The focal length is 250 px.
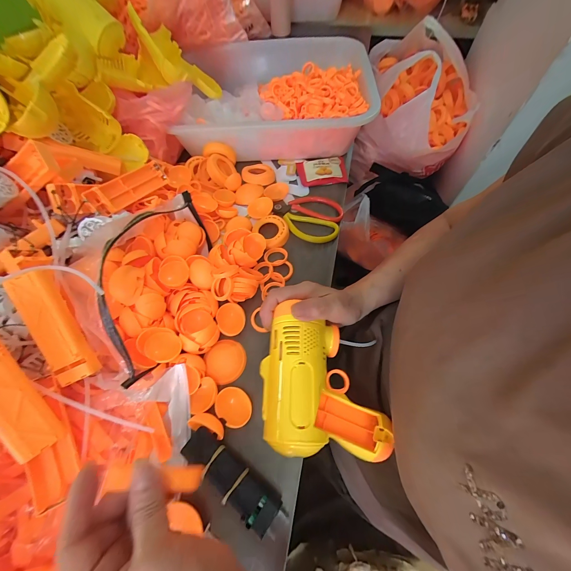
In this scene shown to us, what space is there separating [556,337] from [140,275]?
1.156 ft

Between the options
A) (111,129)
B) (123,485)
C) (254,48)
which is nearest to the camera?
(123,485)

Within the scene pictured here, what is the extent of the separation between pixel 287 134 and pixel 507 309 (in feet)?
1.282

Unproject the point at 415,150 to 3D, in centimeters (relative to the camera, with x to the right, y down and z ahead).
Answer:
(31.3, -32.3, 60.8)

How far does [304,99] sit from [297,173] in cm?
11.3

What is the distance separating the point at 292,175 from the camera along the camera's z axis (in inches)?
18.18

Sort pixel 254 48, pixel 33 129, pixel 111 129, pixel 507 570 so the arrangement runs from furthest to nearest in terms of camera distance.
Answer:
pixel 254 48, pixel 111 129, pixel 33 129, pixel 507 570

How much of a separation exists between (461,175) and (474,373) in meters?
0.637

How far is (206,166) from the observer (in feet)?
1.421

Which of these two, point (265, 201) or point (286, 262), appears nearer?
point (286, 262)

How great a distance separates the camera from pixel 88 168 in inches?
13.00

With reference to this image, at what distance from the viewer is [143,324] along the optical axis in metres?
0.290

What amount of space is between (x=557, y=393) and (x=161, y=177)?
454mm

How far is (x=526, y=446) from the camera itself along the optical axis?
13.0cm

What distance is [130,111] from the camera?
0.381 metres

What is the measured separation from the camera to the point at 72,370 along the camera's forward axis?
242 millimetres

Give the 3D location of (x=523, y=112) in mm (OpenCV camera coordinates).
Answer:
(411, -299, 437)

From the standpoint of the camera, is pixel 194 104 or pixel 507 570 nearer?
pixel 507 570

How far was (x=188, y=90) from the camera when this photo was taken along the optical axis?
419 millimetres

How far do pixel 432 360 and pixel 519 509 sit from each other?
0.082 m

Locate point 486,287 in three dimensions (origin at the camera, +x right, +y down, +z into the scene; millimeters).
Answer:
(136, 2, 172)

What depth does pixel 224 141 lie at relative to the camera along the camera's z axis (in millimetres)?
434

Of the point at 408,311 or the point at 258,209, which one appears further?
the point at 258,209
